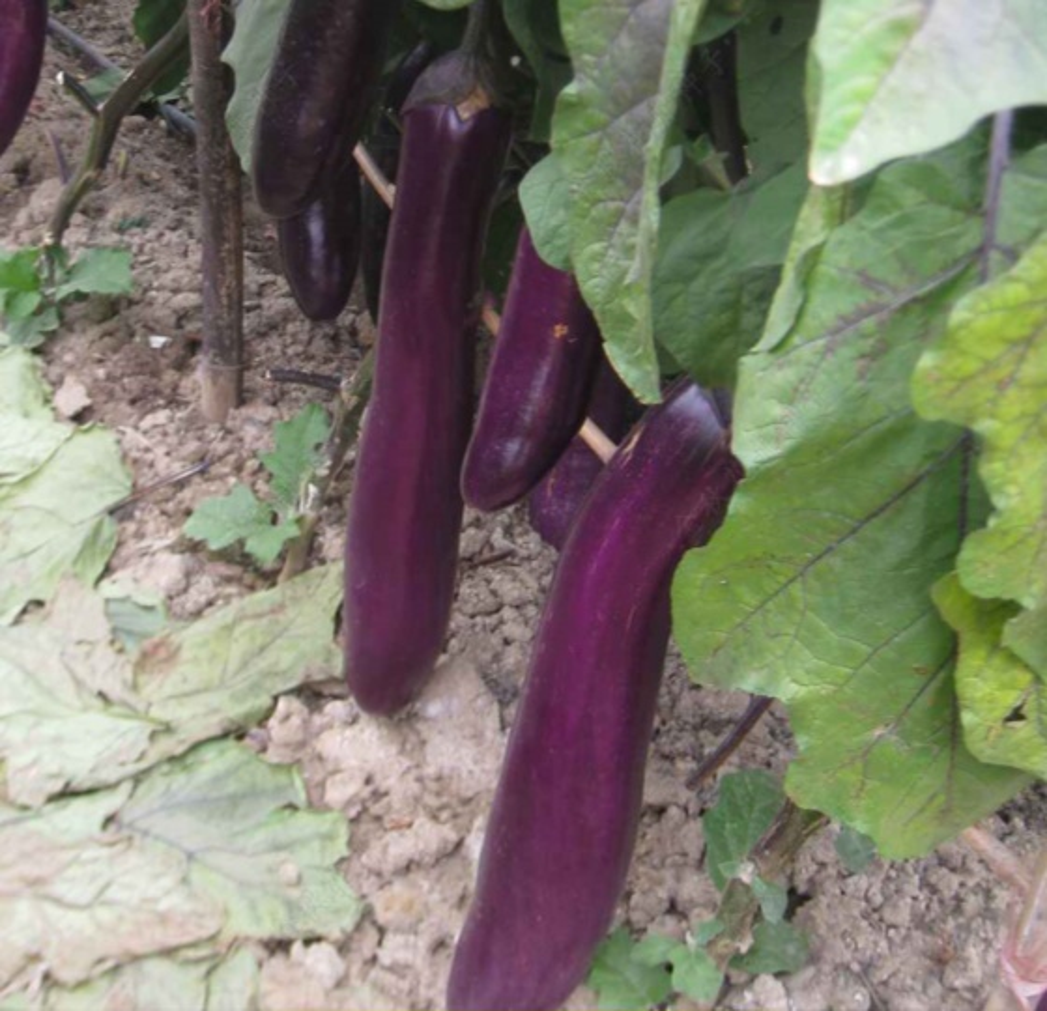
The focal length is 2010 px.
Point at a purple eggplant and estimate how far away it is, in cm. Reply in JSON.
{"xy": [423, 385], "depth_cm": 91.4}
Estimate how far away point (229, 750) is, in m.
0.983
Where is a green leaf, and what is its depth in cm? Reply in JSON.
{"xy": [247, 841], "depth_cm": 94.8}
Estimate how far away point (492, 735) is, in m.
0.998
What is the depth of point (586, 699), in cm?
82.6
